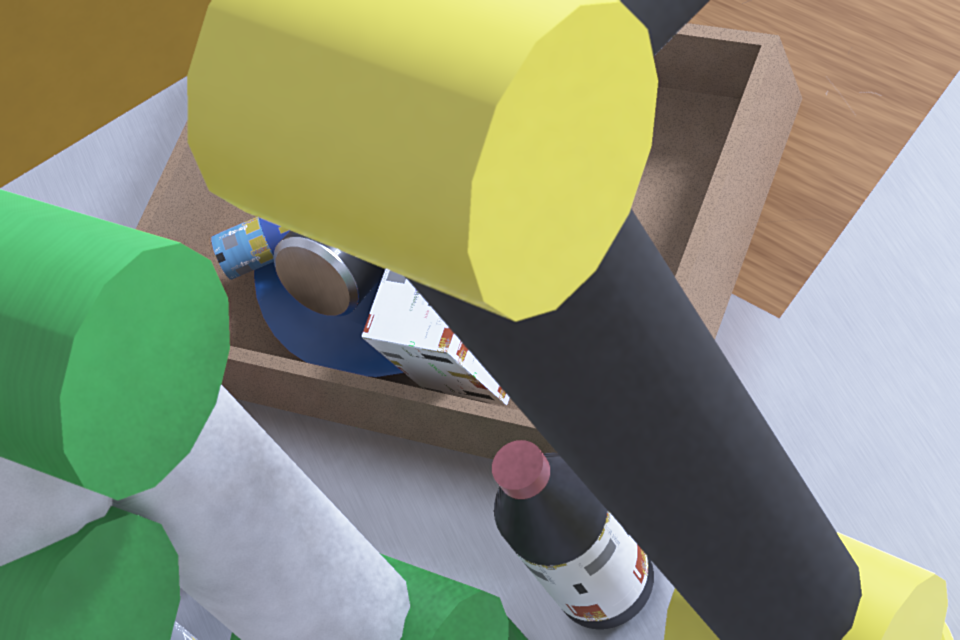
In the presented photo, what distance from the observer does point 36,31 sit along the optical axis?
2875 millimetres

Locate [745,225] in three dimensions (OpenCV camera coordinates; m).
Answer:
(0.172, -0.061, 1.459)

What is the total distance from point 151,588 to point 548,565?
0.33 metres

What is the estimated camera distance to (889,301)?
142.0cm

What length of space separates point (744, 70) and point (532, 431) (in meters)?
0.29

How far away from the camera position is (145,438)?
0.94 meters

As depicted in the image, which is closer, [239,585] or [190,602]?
[239,585]

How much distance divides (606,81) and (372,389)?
2.387 feet

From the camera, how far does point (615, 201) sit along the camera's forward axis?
0.75 meters

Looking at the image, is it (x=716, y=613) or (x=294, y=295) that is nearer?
(x=716, y=613)

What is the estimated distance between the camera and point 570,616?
4.518 feet

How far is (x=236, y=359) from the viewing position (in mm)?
1469

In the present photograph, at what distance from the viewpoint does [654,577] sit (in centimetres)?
138.3

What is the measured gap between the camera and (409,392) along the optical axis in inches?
55.66

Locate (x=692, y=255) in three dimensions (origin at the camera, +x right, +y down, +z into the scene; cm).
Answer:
(13.2, -4.0, 139.3)

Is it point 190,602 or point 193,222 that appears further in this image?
point 193,222

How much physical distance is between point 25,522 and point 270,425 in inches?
22.52
